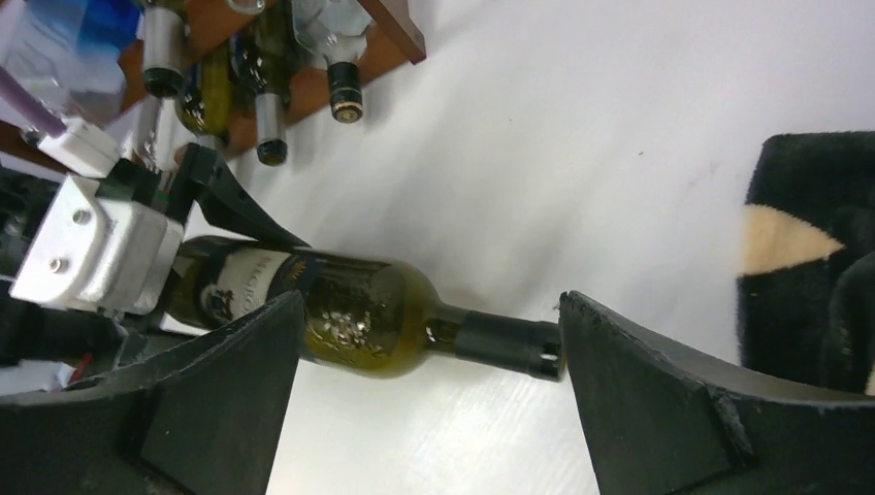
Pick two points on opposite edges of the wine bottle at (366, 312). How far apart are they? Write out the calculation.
Physical size: about 6.5 cm
Edges: (359, 371), (374, 260)
Size in pixels = sqrt((374 - 359)^2 + (371 - 260)^2) = 112 px
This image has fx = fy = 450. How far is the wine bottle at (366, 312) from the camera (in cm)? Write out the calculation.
Depth = focal length * physical size / size in pixels = 450 * 6.5 / 112 = 26.1 cm
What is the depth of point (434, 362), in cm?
31.4
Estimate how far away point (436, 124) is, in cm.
38.0
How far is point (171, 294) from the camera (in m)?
0.309
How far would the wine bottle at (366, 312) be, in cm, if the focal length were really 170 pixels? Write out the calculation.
Depth = focal length * physical size / size in pixels = 170 * 6.5 / 112 = 9.9 cm
